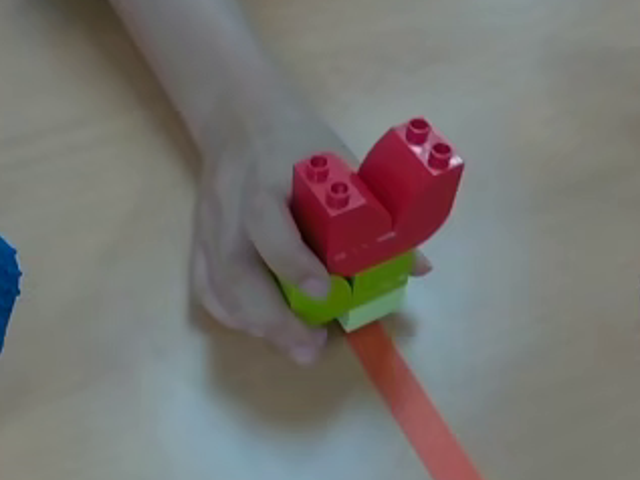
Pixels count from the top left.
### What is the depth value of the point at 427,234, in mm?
350 millimeters

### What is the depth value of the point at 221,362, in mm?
369 millimeters

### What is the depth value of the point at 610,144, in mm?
480 millimeters

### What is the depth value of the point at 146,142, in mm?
445 millimeters

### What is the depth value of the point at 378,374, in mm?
373 millimeters

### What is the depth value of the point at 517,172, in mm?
459 millimeters

